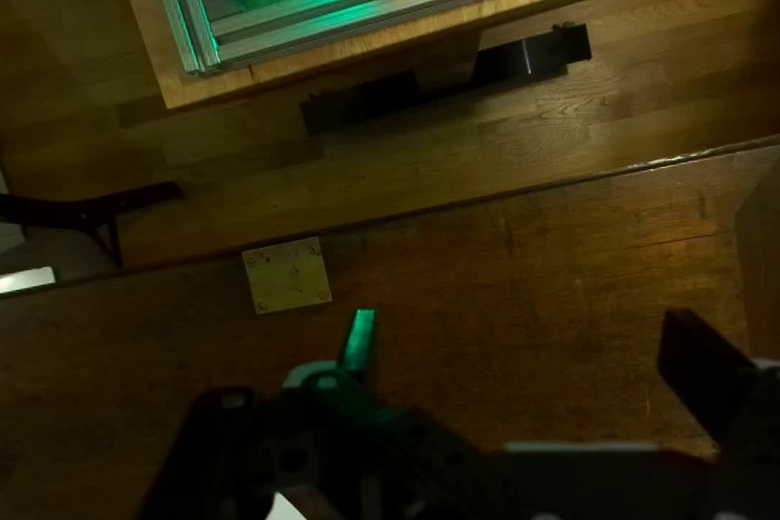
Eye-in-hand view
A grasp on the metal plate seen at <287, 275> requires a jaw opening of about 8cm.
